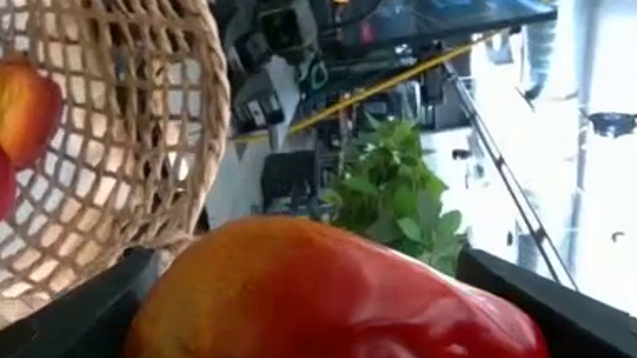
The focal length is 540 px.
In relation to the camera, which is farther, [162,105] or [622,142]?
[622,142]

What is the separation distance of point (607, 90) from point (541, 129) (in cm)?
62.8

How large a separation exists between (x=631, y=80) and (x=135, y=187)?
4.69m

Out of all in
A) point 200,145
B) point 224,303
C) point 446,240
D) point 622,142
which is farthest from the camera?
point 622,142

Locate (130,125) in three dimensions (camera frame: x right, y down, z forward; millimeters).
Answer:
(-155, -44, 431)

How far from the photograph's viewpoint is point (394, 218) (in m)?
0.61

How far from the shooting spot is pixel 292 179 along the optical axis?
570.0cm

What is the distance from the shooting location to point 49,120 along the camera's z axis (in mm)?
419

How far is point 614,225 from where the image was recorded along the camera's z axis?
4470 mm

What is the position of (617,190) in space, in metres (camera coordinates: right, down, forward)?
(2.340, 0.091, 4.473)

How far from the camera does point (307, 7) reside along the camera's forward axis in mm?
556

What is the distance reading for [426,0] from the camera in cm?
121.6

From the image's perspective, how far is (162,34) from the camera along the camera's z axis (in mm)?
390

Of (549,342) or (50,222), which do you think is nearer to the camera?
(549,342)

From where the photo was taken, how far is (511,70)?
16.803 ft

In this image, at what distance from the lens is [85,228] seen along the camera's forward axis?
401 millimetres

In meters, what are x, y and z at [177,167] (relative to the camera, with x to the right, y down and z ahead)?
(-0.103, -0.009, 0.385)

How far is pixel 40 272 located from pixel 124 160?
4.23 inches

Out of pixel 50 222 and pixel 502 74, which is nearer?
pixel 50 222

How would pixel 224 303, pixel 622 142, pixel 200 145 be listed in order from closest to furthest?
pixel 224 303 < pixel 200 145 < pixel 622 142

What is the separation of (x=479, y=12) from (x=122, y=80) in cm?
81.8

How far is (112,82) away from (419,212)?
35.0 cm

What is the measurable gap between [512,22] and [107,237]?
845 mm
